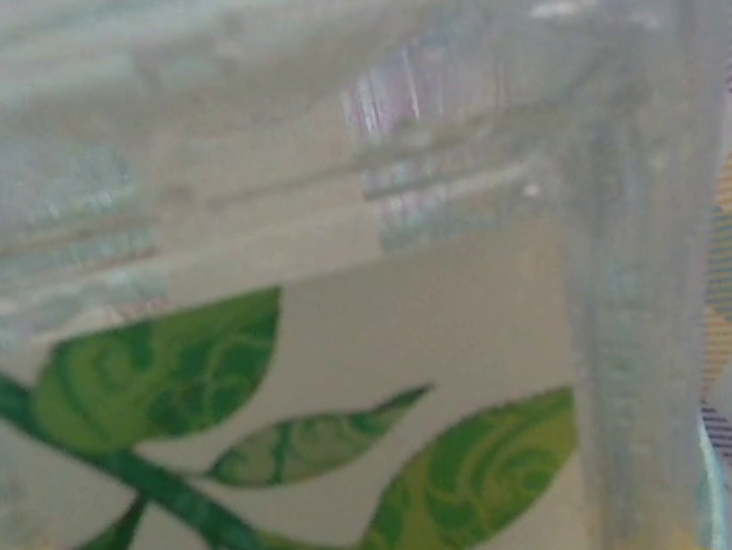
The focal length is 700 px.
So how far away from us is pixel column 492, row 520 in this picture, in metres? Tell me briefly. Looking through the camera, pixel column 492, row 520 is about 0.060 metres away.
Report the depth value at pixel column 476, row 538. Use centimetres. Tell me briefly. From the lens, pixel column 476, row 538 is about 6.0 centimetres away.
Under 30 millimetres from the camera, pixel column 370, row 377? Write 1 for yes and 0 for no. 0
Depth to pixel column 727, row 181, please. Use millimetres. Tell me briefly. Pixel column 727, row 181 has a depth from the camera of 563 millimetres.
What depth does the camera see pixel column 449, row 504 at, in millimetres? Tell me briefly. Pixel column 449, row 504 appears at a camera distance of 59 millimetres.
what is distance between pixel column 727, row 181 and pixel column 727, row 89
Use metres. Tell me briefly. Pixel column 727, row 181 and pixel column 727, row 89 are 0.074 metres apart.
